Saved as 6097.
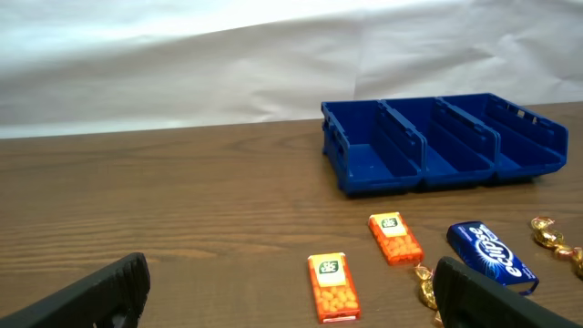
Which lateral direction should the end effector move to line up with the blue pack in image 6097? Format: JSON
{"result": "right"}
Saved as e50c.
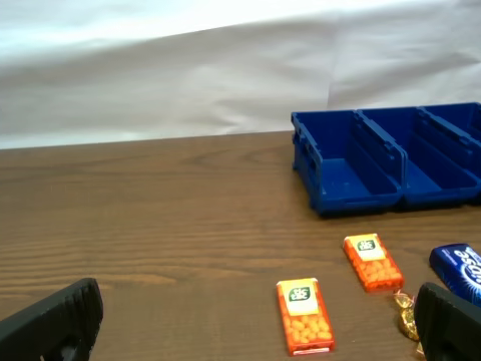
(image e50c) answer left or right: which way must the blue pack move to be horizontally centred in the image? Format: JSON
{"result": "left"}
